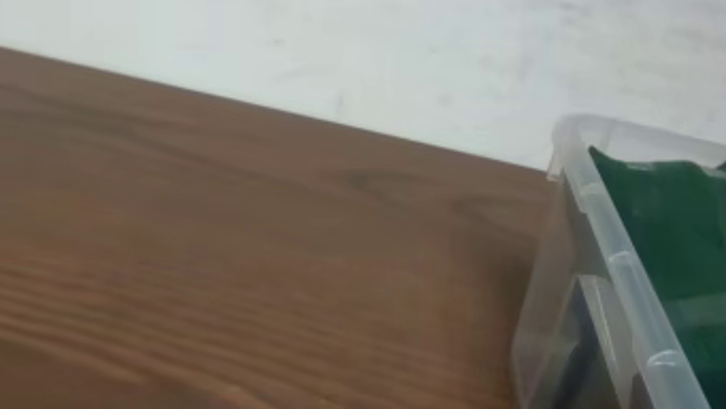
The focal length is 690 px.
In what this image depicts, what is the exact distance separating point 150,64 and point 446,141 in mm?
269

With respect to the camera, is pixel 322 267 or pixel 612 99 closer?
pixel 322 267

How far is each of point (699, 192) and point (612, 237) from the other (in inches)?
3.11

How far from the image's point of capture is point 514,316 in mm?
425

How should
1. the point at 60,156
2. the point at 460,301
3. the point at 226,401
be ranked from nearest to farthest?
the point at 226,401, the point at 460,301, the point at 60,156

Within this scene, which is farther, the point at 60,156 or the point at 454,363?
the point at 60,156

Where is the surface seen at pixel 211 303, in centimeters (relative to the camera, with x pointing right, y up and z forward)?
(-8.3, -5.4, 37.4)

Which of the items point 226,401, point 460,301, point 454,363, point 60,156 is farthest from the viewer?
point 60,156

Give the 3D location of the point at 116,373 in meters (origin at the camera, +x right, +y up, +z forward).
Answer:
(-0.116, -0.079, 0.317)

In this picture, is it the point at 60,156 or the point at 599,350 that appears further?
the point at 60,156

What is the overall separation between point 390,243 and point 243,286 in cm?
11.4

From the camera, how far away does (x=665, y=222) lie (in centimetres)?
29.8

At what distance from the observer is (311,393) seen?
1.093 ft

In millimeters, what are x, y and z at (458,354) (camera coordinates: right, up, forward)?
(53, -84, 383)

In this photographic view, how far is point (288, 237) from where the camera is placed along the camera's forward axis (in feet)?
1.465

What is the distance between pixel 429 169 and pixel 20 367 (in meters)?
0.356

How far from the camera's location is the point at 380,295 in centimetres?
41.5

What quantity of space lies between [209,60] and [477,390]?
0.381 meters

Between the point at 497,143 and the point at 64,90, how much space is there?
0.367 metres

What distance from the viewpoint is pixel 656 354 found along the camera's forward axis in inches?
8.07

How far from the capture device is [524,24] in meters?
0.562

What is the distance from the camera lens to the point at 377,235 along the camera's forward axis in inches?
18.58

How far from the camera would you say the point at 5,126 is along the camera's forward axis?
49.2 centimetres
